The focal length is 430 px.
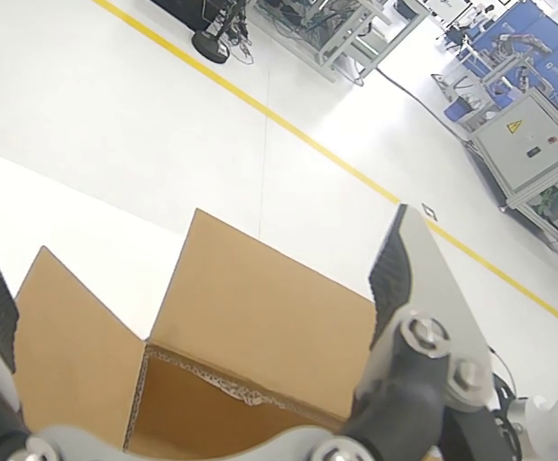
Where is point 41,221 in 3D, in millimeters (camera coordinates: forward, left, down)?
(506, 298, -9)

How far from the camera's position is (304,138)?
9.074 ft

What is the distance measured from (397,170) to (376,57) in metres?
1.312

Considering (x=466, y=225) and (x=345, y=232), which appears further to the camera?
(x=466, y=225)

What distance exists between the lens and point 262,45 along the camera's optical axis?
10.708ft

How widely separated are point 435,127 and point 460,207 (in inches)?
58.98

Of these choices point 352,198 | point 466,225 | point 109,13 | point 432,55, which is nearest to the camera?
point 109,13

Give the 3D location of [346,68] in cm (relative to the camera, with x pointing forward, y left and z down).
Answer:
(427.1, -66.4, -158.7)

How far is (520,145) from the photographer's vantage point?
4.581m

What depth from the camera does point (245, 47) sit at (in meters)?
3.035

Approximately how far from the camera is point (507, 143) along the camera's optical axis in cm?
469.8

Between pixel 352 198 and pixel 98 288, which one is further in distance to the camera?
pixel 352 198

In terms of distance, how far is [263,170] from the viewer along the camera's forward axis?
2251mm

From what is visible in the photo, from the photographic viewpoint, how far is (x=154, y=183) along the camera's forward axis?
1677 mm

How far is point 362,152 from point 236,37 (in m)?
1.234

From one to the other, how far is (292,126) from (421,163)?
5.387ft

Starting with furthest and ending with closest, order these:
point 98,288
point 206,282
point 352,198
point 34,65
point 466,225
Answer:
1. point 466,225
2. point 352,198
3. point 34,65
4. point 98,288
5. point 206,282

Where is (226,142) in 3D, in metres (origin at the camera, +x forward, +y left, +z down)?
(2.172, 0.263, -0.445)

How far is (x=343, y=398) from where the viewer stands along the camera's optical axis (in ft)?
1.374

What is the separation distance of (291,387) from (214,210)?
58.05 inches

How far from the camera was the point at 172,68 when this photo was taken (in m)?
2.238

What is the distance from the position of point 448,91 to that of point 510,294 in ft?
10.546
